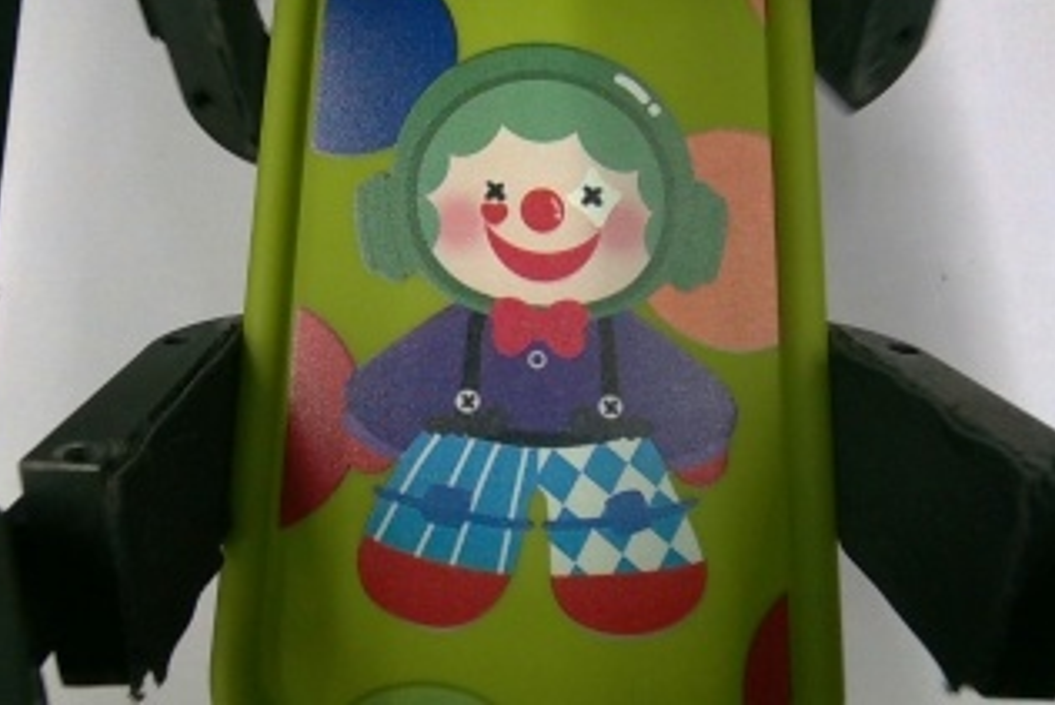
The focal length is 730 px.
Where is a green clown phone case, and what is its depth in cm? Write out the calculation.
Location: (535, 496)
Edge pixels: (248, 304), (819, 304)
Apparent size = 819 - 248 = 571 px
Physical size ≈ 6.3 cm
Distance from the camera = focal length * physical size / apparent size = 730 * 6.3 / 571 = 8.1 cm
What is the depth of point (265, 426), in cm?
7.9
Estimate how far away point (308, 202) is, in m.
0.084
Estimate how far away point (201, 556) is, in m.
0.073
